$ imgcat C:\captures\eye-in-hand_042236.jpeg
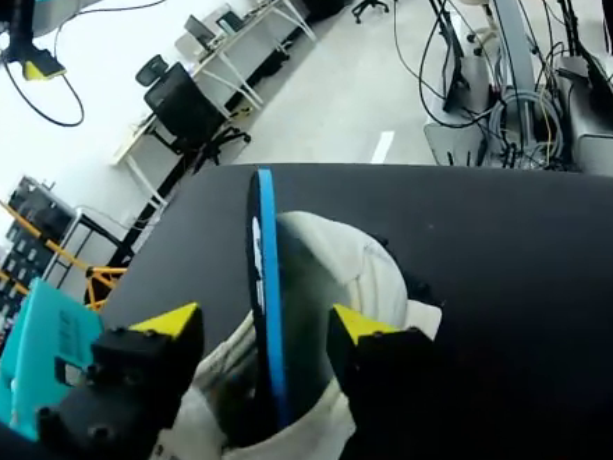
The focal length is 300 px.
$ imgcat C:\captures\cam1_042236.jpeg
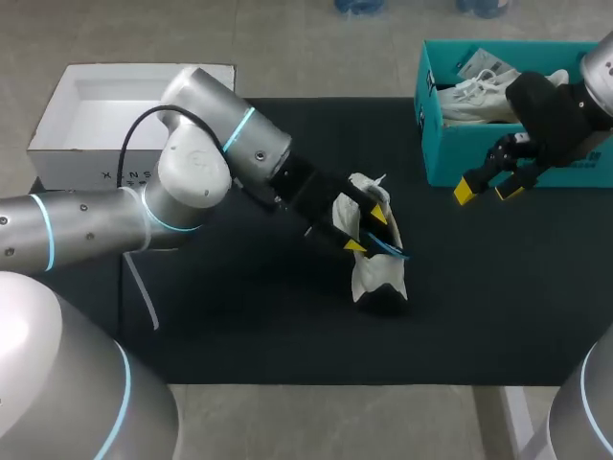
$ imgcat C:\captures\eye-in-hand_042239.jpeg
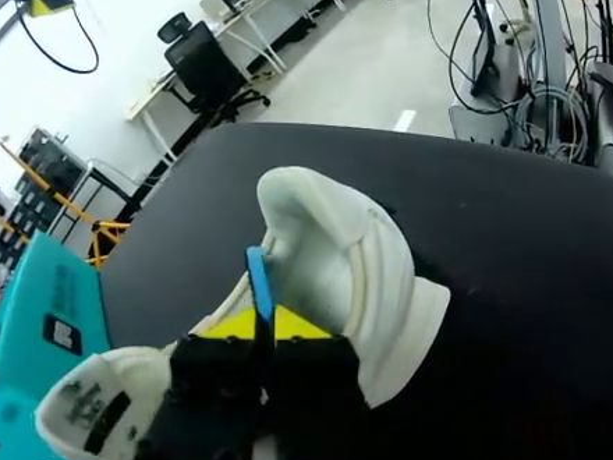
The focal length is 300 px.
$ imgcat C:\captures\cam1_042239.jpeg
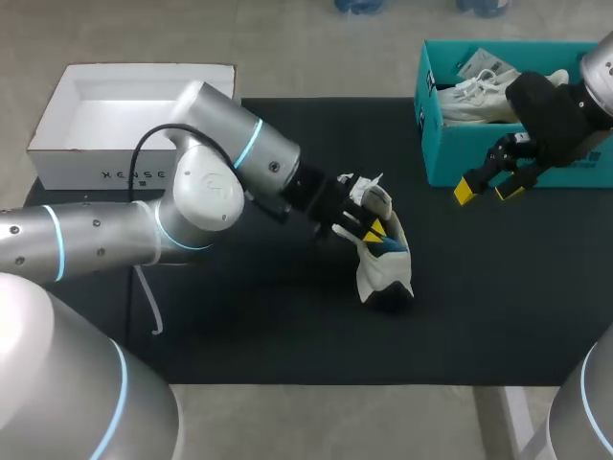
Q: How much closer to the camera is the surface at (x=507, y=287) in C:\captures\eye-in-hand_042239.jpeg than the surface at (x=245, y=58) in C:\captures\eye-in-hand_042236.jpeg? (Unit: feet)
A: 10.3
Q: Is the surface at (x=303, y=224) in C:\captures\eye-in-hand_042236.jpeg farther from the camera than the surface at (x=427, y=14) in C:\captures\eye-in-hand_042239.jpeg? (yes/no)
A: No
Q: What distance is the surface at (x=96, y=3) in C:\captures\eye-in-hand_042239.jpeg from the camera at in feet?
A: 5.7
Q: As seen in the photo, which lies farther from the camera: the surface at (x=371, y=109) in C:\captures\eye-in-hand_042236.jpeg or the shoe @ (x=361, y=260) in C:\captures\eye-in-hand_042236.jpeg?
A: surface at (x=371, y=109) in C:\captures\eye-in-hand_042236.jpeg
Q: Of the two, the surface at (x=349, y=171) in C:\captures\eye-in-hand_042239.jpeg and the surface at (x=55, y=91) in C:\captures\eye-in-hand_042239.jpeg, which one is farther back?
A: surface at (x=55, y=91) in C:\captures\eye-in-hand_042239.jpeg
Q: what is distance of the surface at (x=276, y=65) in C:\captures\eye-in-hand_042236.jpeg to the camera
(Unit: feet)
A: 11.3
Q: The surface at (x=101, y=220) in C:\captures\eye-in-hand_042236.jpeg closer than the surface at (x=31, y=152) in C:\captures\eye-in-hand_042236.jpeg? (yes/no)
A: No
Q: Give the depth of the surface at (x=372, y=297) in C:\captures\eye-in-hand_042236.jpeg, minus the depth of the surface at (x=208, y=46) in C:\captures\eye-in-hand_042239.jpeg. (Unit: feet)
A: -5.7
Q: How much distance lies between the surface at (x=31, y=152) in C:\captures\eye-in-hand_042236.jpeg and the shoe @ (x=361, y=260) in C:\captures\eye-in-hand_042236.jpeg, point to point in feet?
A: 10.6
